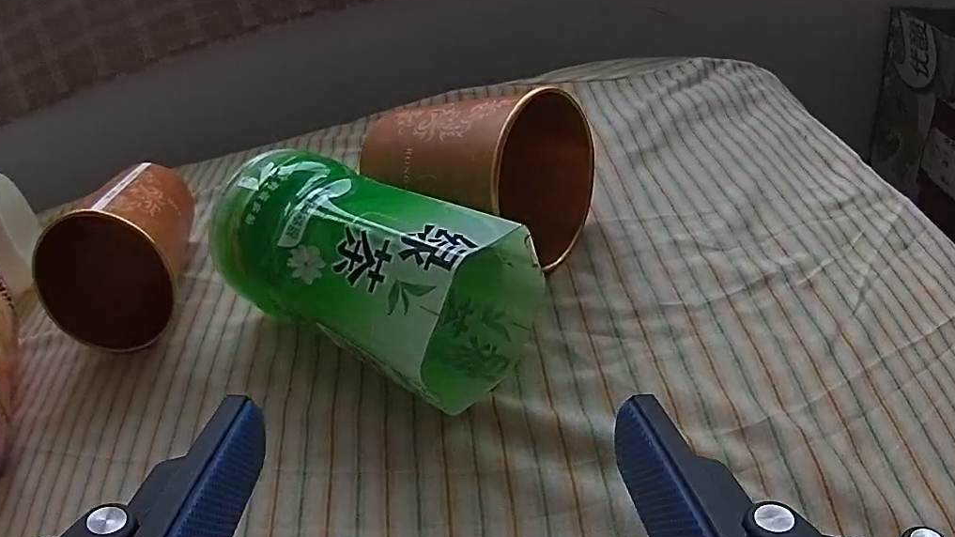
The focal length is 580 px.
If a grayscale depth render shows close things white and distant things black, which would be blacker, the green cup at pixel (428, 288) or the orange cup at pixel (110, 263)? the orange cup
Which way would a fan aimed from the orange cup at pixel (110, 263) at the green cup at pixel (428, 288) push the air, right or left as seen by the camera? right
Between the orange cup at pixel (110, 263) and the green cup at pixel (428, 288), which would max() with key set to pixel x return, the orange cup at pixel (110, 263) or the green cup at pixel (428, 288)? the green cup
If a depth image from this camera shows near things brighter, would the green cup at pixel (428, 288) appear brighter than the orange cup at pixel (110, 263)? yes
